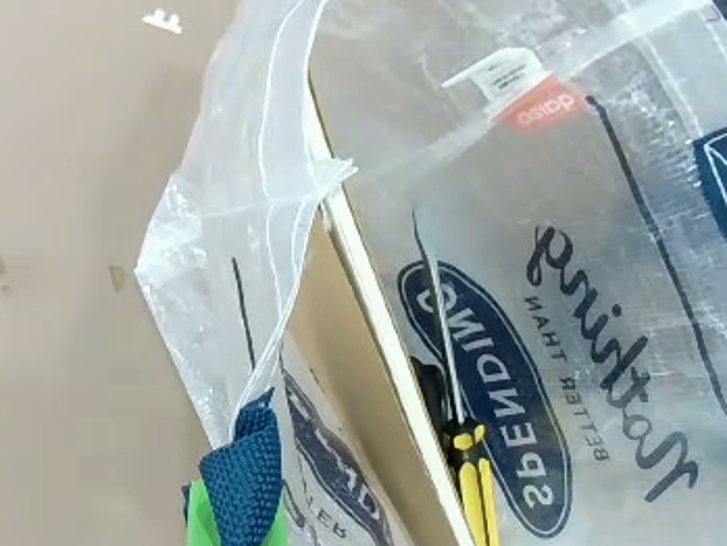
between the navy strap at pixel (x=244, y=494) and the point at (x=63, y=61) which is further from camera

point at (x=63, y=61)

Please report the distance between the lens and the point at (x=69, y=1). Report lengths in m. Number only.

0.360

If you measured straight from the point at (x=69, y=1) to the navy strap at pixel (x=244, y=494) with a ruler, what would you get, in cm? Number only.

32.8

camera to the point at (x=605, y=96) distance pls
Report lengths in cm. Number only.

22.8

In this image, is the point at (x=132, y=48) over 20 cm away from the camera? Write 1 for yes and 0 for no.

1

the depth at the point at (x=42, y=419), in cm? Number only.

33.9

